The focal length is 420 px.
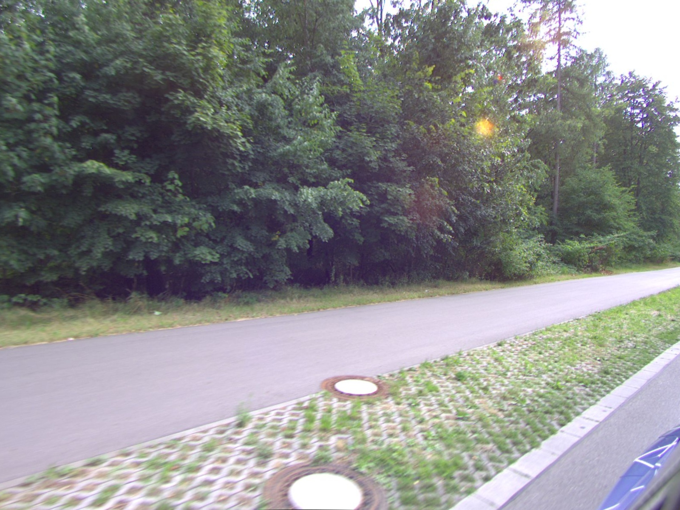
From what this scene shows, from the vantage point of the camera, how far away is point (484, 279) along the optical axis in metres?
16.9

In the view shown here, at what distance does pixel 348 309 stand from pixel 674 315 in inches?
297

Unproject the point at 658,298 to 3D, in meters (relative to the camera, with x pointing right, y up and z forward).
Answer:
(9.72, -1.27, 13.70)

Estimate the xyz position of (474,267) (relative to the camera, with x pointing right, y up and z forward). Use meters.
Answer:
(5.56, -0.49, 17.98)

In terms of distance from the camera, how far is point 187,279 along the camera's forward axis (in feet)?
36.5

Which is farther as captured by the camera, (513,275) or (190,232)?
(513,275)

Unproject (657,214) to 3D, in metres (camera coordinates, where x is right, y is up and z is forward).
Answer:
(31.37, 3.90, 44.29)

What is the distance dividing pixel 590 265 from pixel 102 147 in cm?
2784

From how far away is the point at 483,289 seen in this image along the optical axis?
1481 centimetres

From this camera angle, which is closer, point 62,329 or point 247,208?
point 62,329

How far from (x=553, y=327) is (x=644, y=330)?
174 cm

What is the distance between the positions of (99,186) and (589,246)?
28.3 meters

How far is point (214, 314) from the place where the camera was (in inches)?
326

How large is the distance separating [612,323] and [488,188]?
8410 millimetres

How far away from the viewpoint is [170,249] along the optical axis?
9.09m

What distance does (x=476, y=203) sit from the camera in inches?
667

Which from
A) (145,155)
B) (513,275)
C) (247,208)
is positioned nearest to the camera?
(145,155)

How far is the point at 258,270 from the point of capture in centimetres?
1077

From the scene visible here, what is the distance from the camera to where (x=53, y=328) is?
6.41 m

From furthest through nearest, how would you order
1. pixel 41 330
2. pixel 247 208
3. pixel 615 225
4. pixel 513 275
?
pixel 615 225 → pixel 513 275 → pixel 247 208 → pixel 41 330

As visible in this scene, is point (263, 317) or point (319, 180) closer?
point (263, 317)

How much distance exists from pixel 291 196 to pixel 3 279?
658 cm

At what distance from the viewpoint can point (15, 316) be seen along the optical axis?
23.0ft
